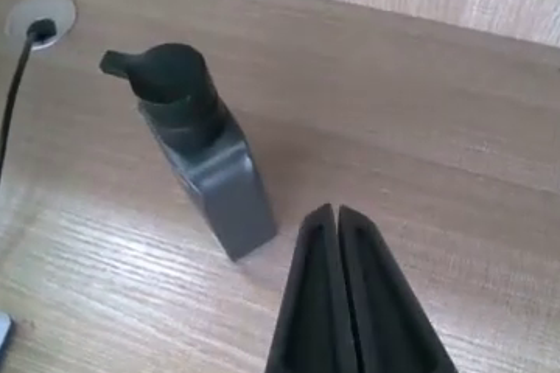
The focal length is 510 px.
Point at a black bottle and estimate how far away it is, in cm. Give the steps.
Location: (193, 126)
Opposite edges: (168, 159), (231, 116)
Size in pixels = √((231 − 168)² + (159 − 116)²) = 76 px
Actual size ≈ 3.6 cm
Depth = focal length × actual size ÷ size in pixels = 510 × 3.6 ÷ 76 = 24.2 cm
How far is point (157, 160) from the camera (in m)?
0.358
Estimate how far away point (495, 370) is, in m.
0.291
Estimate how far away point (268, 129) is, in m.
0.365
